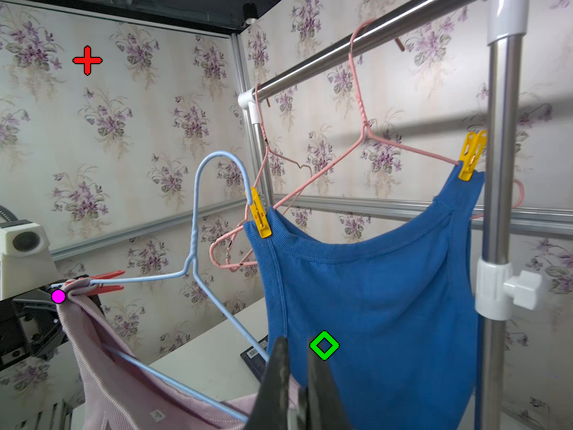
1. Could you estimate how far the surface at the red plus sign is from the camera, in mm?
668
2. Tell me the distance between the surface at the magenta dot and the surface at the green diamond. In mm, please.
287
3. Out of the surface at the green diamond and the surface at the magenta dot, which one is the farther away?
surface at the green diamond
